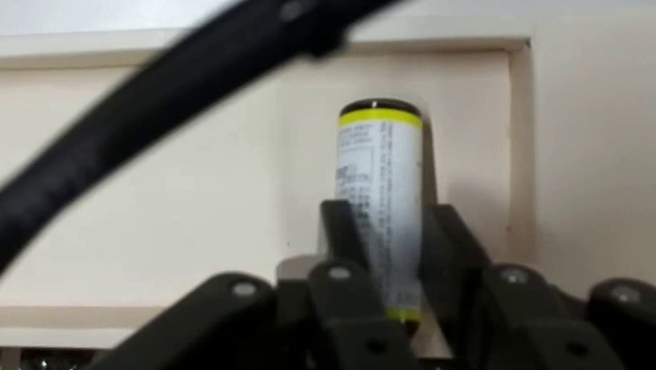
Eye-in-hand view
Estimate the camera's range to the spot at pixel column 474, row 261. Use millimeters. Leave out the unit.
140

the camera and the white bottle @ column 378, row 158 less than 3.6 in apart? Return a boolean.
False

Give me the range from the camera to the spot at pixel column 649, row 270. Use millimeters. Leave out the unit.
183

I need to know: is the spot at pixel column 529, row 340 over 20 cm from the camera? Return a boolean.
False

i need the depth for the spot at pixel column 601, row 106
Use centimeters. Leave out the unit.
17.9

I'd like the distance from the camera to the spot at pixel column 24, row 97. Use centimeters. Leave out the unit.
21.1

